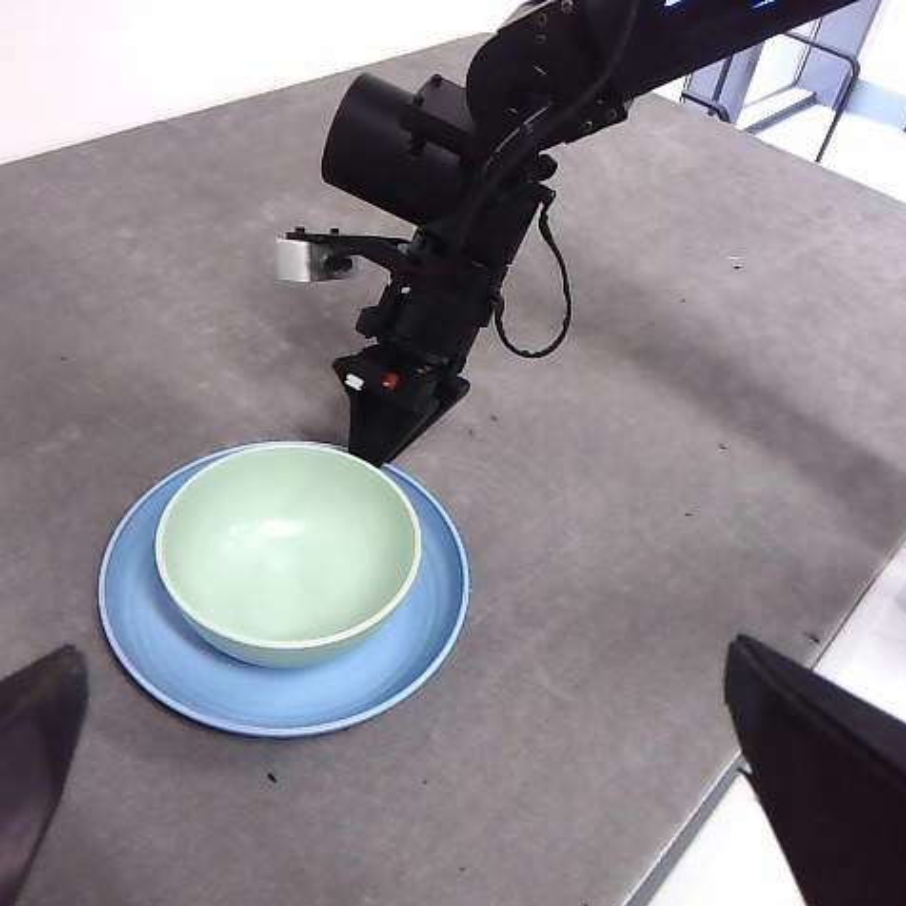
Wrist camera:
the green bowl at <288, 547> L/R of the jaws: left
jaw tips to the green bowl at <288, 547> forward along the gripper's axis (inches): 14.1
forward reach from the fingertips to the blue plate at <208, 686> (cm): 27.3
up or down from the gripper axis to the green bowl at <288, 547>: down
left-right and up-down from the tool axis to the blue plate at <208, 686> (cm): 10.5 left; 19.6 down
